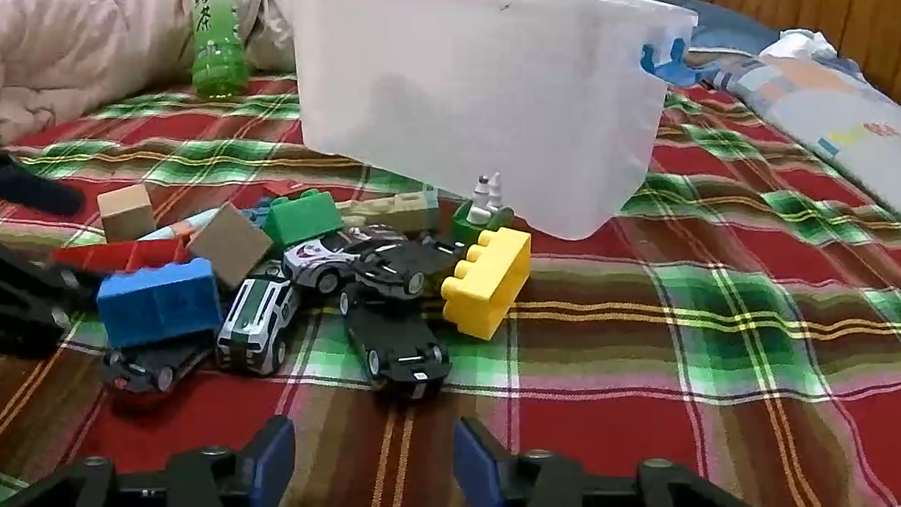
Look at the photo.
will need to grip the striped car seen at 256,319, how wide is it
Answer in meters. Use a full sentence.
To fit around the striped car seen at 256,319, the fingers should spread 0.026 meters.
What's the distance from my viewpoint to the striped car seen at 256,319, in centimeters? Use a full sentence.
The depth of the striped car seen at 256,319 is 21.5 centimeters.
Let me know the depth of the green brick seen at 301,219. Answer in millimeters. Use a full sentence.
The green brick seen at 301,219 has a depth from the camera of 248 millimeters.
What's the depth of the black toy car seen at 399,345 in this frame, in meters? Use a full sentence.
The black toy car seen at 399,345 sits 0.205 meters from the camera.
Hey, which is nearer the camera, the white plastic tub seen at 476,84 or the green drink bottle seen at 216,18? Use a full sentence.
When the white plastic tub seen at 476,84 and the green drink bottle seen at 216,18 are compared by distance to the camera, the closer is the white plastic tub.
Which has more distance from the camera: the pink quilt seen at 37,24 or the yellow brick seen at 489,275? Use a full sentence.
Of the two, the yellow brick seen at 489,275 and the pink quilt seen at 37,24, the farther is the pink quilt.
